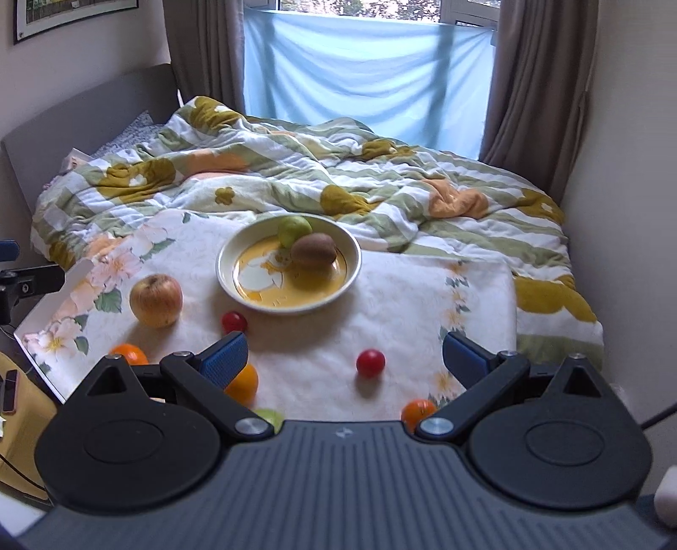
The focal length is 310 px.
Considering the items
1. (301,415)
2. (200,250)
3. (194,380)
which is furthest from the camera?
(200,250)

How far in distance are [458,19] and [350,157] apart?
33.95 inches

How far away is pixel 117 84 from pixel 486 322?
1.73 metres

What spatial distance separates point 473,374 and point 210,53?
173.9 cm

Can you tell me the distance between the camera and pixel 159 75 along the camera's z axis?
50.69 inches

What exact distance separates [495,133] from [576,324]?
1.05 m

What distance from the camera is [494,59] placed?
1026mm

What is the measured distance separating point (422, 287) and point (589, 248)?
0.85m

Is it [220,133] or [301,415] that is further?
[220,133]

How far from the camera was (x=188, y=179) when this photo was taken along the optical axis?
97.0 cm

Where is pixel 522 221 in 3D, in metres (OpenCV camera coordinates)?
(0.560, -0.119, 0.863)

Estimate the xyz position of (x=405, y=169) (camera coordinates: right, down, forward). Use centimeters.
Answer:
(21.9, -31.7, 106.1)

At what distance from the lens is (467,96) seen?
1.27 meters

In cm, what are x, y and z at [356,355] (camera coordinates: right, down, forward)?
(1.5, 10.6, 34.3)

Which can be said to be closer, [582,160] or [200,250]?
[200,250]

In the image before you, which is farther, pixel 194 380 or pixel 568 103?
pixel 568 103

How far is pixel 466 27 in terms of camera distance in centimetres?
105.1

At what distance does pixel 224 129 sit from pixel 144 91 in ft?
2.37

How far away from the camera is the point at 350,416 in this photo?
287 millimetres

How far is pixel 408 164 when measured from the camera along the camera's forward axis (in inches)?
43.18

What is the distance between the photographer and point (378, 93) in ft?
4.55

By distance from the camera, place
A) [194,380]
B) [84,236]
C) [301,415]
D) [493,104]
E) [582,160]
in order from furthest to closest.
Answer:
[493,104], [582,160], [84,236], [301,415], [194,380]

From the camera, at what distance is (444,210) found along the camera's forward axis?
0.88 metres
